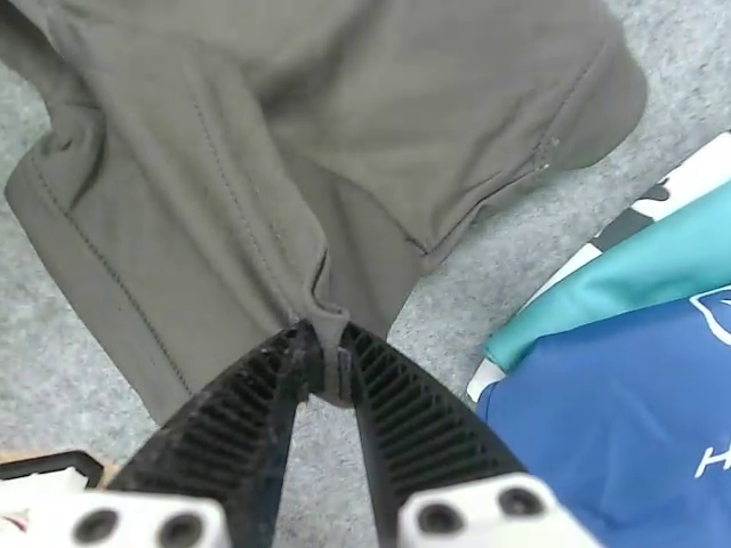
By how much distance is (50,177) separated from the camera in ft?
0.60

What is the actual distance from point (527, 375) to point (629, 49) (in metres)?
0.13

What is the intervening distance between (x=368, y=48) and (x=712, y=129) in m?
0.14

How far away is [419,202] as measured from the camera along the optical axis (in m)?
0.19

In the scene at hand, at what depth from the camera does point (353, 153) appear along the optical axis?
7.46 inches

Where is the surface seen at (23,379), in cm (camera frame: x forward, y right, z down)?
(21.2, -13.7, 4.5)

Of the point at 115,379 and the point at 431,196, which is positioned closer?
the point at 431,196

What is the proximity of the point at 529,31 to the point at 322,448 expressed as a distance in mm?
188

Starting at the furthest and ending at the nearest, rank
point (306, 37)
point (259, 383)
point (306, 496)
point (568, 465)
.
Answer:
point (306, 496) → point (568, 465) → point (306, 37) → point (259, 383)

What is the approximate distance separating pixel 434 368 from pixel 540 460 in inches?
2.25

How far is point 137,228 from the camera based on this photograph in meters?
0.19

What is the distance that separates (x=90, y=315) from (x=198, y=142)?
87mm

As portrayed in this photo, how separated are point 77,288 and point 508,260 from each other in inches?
6.76

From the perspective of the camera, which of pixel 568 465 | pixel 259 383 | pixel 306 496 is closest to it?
pixel 259 383

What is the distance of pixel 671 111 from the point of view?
0.20 m

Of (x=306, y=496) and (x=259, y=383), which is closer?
(x=259, y=383)

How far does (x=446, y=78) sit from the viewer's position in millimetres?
180

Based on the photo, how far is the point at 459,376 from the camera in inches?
9.16

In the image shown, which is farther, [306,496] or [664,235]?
[306,496]

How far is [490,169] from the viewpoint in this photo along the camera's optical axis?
0.19 metres

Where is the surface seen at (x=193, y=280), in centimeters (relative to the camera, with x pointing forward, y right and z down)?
(19.0, -6.1, 0.4)

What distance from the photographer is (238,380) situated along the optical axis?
10.5cm

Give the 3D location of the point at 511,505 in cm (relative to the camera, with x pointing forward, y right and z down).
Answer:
(7.7, 2.2, 3.5)
